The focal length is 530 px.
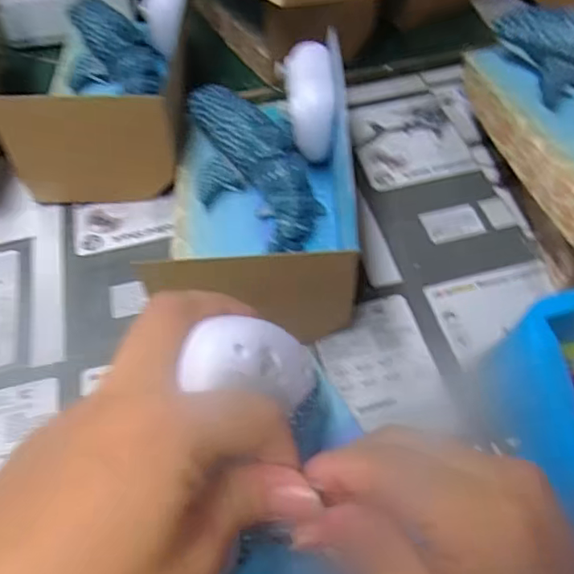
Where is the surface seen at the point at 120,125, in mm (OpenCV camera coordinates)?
(-197, -191, 632)

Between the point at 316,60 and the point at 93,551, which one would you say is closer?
the point at 93,551

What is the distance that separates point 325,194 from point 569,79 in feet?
0.77

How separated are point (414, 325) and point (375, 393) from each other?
7.6 centimetres

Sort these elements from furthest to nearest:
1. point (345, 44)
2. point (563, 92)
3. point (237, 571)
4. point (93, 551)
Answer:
point (345, 44)
point (563, 92)
point (237, 571)
point (93, 551)

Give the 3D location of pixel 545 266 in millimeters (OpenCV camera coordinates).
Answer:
(241, -19, 498)

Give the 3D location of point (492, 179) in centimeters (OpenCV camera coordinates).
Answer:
(21.8, -11.4, 56.5)

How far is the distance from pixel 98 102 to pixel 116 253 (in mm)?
192

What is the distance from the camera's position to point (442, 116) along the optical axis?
624 millimetres

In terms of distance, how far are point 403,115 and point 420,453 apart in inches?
20.52

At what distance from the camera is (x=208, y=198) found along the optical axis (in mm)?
508

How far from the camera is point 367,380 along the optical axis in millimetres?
441

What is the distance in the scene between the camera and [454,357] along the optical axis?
1.479 ft

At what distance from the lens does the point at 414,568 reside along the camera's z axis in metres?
0.19

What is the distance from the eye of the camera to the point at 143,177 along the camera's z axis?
0.67 meters

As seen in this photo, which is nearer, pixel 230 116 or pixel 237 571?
pixel 237 571

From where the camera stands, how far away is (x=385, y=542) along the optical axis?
19.0 centimetres

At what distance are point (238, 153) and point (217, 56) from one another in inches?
10.87

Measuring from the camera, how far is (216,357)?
196 mm

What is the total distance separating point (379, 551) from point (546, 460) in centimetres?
21.0

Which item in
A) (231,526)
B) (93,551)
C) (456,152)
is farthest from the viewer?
(456,152)

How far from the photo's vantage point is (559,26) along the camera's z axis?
47.4cm

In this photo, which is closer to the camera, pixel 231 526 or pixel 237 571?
pixel 231 526
